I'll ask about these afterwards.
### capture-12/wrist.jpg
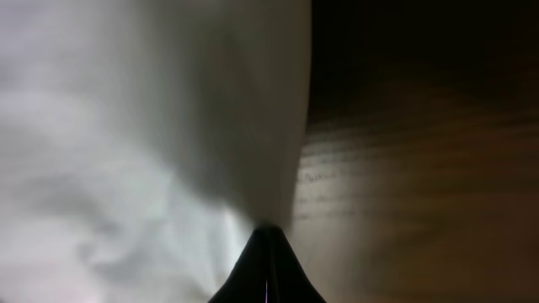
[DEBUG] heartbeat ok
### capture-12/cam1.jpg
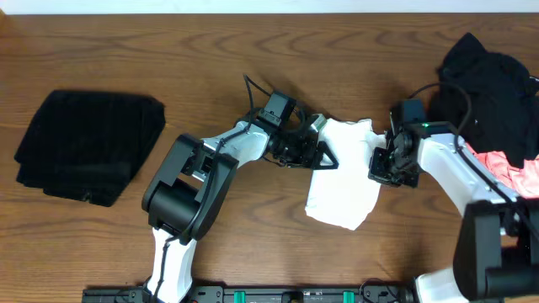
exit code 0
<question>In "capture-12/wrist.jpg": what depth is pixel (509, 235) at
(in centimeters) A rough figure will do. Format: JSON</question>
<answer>{"estimate_cm": 12}</answer>
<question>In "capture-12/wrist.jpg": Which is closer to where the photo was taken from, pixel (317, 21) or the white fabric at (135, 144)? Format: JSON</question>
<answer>{"estimate": "pixel (317, 21)"}</answer>
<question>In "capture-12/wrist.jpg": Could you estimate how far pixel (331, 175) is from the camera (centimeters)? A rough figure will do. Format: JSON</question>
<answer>{"estimate_cm": 11}</answer>
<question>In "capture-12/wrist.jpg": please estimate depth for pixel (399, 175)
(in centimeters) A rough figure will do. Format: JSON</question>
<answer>{"estimate_cm": 11}</answer>
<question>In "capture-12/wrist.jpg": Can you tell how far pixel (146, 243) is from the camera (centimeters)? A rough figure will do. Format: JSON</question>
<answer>{"estimate_cm": 15}</answer>
